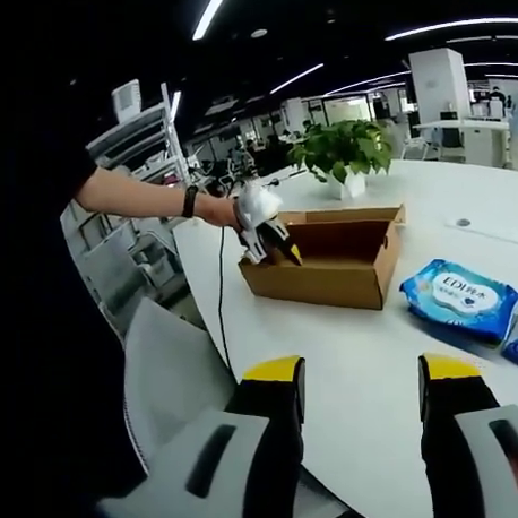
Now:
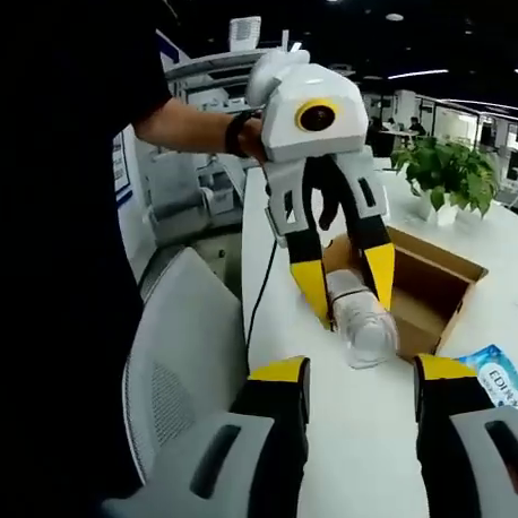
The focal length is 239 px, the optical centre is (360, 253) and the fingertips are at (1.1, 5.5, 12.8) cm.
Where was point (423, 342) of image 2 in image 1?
[362, 279]
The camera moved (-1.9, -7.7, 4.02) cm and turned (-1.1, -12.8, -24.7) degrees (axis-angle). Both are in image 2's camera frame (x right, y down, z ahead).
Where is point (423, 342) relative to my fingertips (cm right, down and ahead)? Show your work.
Match in image 1: (362, 279)
Lens distortion: too large to triangulate
Depth ≈ 31.6 cm
Right of the camera ≈ 9.0 cm
Down from the camera ≈ 12.6 cm
From the fingertips = (right, down, depth) − fingertips = (9.0, 12.6, 31.6) − (1.1, 5.5, 12.8) = (7.9, 7.1, 18.8) cm
Between the fingers? no
